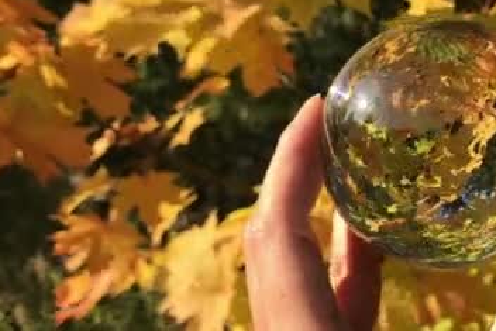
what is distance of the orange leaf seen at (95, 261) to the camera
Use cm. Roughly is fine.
Its depth is about 110 centimeters.

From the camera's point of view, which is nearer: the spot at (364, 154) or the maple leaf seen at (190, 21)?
The spot at (364, 154) is closest.

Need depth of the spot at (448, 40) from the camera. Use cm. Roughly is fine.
The camera is 62 centimeters from the spot at (448, 40).

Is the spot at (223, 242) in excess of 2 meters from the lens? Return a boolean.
False

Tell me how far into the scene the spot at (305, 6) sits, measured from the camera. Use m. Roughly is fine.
About 0.81 meters from the camera.

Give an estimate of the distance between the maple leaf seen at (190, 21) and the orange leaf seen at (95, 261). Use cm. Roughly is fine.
They're about 35 centimeters apart.

